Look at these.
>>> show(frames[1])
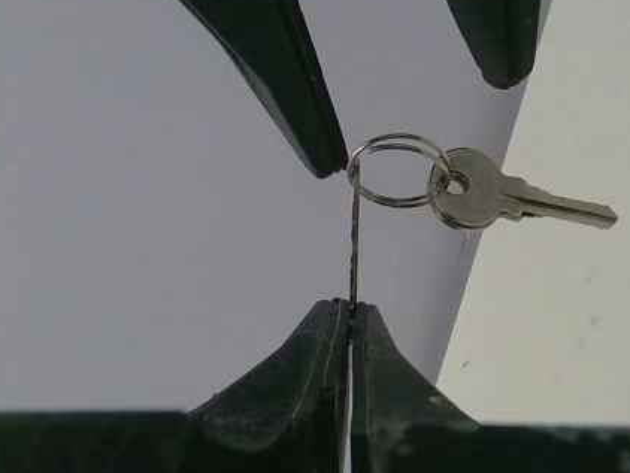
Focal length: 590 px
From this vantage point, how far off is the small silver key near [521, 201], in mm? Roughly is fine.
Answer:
126
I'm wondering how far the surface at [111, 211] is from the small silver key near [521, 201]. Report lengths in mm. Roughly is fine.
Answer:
546
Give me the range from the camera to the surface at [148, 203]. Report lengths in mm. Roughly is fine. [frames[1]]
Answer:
610
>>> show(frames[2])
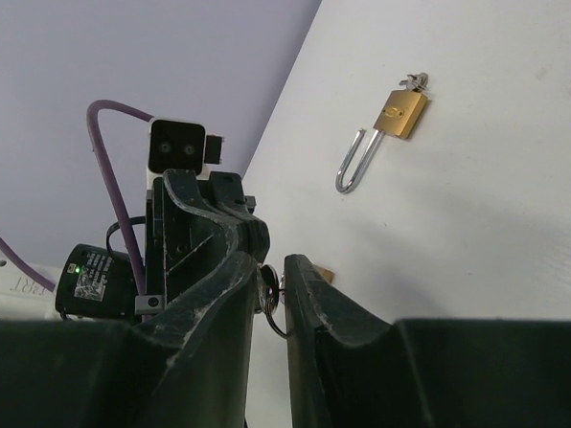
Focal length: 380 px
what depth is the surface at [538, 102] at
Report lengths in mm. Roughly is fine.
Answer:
267
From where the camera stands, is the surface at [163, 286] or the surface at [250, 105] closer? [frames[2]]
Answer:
surface at [163, 286]
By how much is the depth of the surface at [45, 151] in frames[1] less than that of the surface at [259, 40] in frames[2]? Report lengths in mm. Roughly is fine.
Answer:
189
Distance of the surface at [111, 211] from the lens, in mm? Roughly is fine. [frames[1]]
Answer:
611
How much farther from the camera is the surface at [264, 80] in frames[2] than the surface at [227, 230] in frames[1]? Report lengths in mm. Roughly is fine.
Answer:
204
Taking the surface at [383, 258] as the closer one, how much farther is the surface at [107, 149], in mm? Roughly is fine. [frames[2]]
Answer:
412
